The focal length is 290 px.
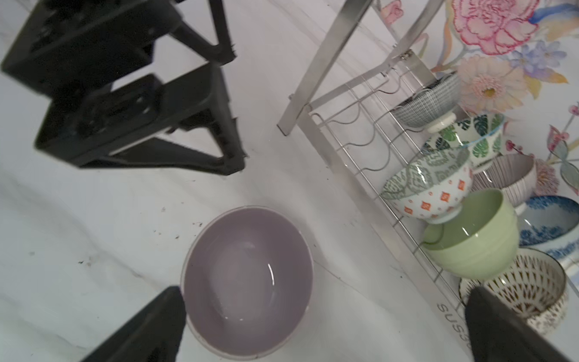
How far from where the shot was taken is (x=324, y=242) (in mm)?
371

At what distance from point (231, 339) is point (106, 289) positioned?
119 millimetres

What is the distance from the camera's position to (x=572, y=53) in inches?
15.73

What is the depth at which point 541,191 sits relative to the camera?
514 millimetres

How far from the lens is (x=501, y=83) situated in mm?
498

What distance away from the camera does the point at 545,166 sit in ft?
1.621

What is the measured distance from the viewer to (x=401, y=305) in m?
0.372

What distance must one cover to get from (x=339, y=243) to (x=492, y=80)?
0.447 metres

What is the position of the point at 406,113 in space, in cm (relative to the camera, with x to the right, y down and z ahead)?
(17.4, -9.4, 39.9)

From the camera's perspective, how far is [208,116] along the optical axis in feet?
0.395

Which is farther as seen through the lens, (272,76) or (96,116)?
(272,76)

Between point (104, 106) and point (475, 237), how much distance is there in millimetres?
325

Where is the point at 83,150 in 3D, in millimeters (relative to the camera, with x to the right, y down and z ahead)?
(-75, -12, 116)

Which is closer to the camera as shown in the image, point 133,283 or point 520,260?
point 133,283

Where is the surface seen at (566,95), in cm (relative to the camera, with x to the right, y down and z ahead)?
(47.9, -13.6, 42.7)

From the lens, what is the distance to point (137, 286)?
0.976 feet

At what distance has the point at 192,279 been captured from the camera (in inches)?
10.83

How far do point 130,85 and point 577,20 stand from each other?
0.617 metres

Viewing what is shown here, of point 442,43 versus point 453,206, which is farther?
point 442,43

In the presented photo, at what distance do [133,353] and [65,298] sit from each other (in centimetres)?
25.0

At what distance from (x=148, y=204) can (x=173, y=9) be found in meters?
0.258

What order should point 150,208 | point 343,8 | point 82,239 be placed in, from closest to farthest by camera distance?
point 343,8, point 82,239, point 150,208

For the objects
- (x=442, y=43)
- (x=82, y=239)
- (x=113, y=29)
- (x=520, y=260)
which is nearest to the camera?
(x=113, y=29)
